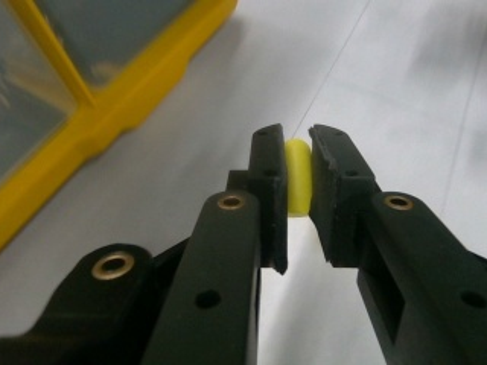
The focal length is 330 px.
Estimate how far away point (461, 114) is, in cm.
21.1
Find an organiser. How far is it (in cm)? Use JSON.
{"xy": [102, 114], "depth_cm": 16.9}
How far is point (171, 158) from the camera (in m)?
0.184
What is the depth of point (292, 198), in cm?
10.8
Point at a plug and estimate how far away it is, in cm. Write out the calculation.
Position in the image: (297, 178)
Edges: (298, 139), (298, 216)
Size in pixels = 216 - 139 = 77 px
Real size ≈ 2.7 cm
Distance from the camera = focal length * real size / size in pixels = 330 * 2.7 / 77 = 11.6 cm
